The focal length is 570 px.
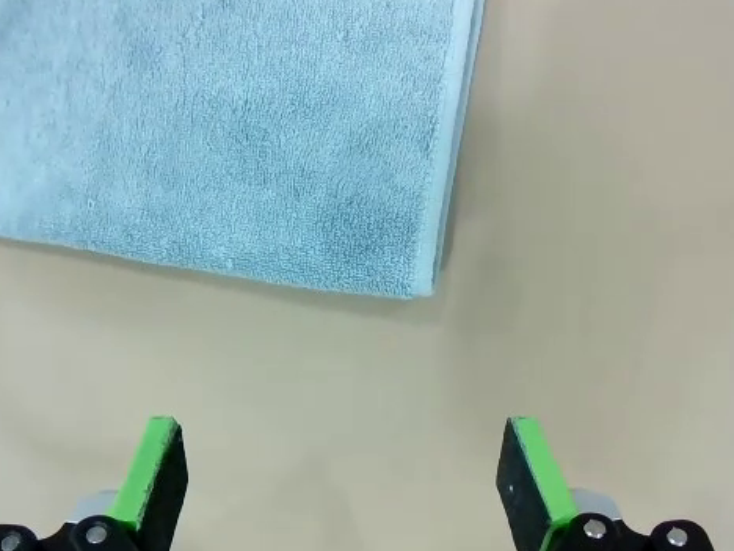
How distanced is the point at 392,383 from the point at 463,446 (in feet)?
0.154

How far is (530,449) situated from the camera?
11.8cm

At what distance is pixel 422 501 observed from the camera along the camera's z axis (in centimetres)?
27.4

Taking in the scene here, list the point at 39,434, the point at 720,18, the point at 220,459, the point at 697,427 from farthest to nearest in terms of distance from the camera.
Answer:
the point at 39,434 → the point at 220,459 → the point at 697,427 → the point at 720,18

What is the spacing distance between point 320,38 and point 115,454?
0.849ft

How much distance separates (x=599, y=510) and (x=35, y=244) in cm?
30.3

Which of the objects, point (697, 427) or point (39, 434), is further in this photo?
point (39, 434)

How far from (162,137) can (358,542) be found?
9.20 inches

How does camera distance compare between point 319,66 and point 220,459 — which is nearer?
point 319,66

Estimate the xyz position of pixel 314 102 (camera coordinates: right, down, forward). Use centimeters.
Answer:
(-2.2, -7.4, 23.7)

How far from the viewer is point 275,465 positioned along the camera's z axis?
28.5 cm

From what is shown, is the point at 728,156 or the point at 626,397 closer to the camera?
the point at 728,156

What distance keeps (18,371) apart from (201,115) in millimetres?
206

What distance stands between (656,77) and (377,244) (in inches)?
5.61

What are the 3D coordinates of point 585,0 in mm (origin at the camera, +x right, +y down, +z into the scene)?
(93, -114, 207)

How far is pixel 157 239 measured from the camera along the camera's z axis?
26.6cm

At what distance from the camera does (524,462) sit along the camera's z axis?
116mm

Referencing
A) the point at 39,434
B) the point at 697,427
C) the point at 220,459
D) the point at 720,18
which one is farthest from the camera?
the point at 39,434

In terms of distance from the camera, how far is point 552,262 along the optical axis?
236 mm

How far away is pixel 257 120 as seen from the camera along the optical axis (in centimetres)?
24.4

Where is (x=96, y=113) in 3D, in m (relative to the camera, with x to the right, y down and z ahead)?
(-0.136, -0.082, 0.257)

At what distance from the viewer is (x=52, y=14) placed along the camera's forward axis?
24.9 centimetres

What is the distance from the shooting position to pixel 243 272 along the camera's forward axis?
0.262 m
